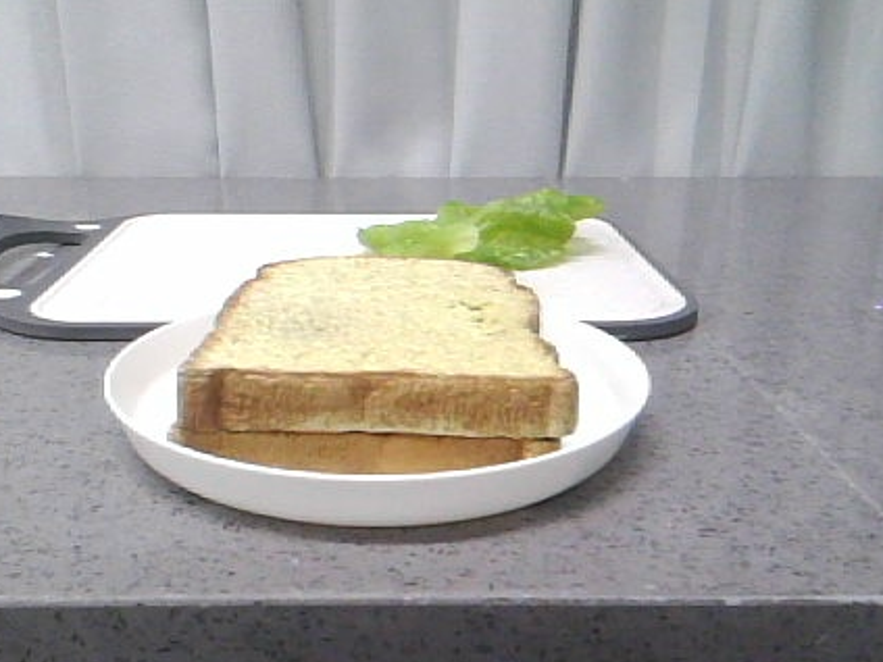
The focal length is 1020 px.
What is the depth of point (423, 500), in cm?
27.6
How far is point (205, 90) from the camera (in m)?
0.819
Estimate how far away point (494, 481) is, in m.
0.278
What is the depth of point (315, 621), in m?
0.262
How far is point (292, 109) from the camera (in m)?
0.821
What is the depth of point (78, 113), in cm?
82.5
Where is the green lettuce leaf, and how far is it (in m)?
(515, 232), 0.545 m
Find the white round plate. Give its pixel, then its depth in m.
(148, 375), 0.378 m
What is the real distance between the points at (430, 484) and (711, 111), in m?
0.702
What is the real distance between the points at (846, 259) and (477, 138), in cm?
35.0
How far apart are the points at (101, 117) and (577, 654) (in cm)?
70.2
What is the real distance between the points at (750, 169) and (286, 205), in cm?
38.4
